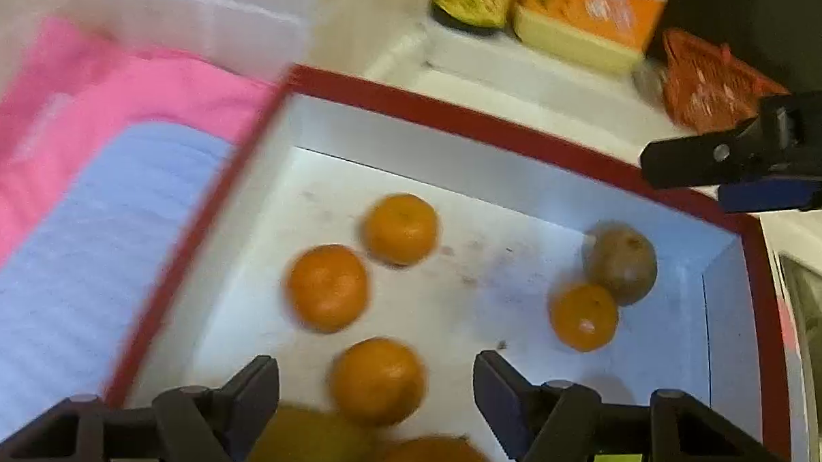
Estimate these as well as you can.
Width-wise, the small orange fruit at (376, 381) comes in at 0.043 meters.
The small orange fruit at (376, 381) appears at a camera distance of 0.217 meters.
